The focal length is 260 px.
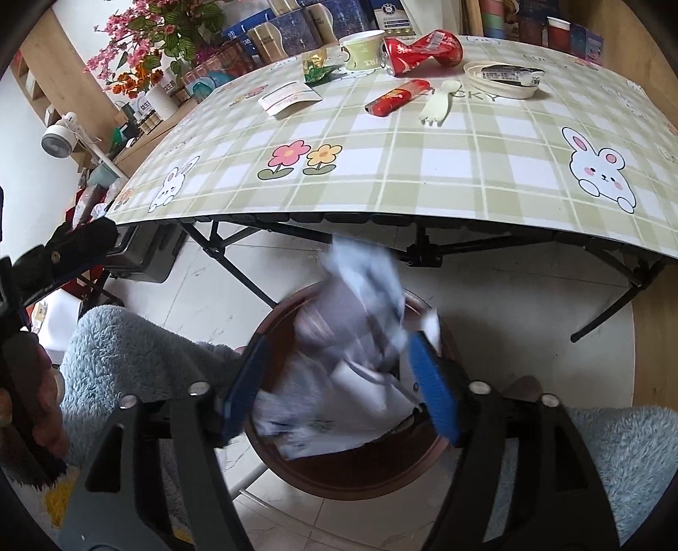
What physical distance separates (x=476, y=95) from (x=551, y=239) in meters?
0.18

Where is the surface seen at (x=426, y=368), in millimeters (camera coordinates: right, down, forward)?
(33, 37, 92)

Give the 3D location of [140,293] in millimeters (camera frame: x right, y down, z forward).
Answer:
(-997, 106, 1031)

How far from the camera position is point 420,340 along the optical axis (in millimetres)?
105

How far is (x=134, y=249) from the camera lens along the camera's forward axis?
32.41 inches

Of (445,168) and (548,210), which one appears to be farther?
(445,168)

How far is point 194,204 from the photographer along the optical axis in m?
0.23

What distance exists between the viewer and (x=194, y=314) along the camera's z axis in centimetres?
83.4

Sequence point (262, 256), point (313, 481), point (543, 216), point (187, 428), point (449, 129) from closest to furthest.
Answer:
point (187, 428) → point (543, 216) → point (449, 129) → point (313, 481) → point (262, 256)

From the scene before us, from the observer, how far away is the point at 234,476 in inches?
21.33

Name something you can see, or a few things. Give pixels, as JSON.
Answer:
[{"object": "white crumpled paper", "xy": [351, 339]}]

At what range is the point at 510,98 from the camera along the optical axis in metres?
0.18

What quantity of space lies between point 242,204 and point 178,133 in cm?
46.1

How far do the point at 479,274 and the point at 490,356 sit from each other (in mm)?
214

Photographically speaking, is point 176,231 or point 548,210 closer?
point 548,210

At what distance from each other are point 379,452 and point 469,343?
34.7cm

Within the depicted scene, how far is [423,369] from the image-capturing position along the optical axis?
0.09 metres

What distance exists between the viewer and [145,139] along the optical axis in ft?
3.04
